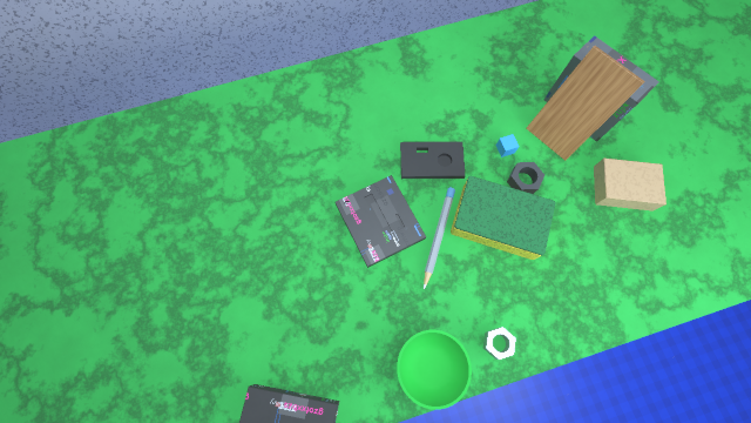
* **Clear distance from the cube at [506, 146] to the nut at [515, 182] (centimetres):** 2.1
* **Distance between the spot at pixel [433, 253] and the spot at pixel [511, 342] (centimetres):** 13.7
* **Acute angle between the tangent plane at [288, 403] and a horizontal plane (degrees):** 0
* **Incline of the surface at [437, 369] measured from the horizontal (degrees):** 0
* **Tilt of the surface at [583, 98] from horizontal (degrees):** 62
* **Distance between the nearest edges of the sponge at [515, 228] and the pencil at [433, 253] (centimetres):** 0.8
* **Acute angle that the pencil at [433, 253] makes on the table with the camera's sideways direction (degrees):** 72
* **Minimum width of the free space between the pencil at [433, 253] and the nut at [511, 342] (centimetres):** 8.9
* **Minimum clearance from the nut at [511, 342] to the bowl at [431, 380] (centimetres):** 2.7
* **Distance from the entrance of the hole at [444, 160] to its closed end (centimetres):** 0.7
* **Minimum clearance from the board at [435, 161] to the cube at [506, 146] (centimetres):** 4.8
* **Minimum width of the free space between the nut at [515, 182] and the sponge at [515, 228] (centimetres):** 0.9
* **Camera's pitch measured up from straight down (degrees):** 18
